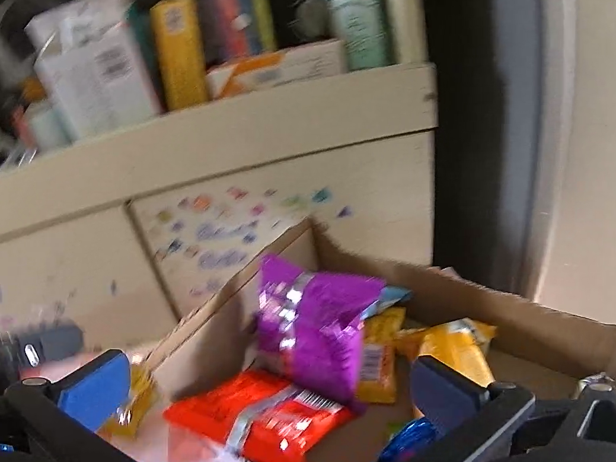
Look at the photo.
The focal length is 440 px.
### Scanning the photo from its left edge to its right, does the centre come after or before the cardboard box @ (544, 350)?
Before

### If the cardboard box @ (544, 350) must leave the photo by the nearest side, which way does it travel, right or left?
Right

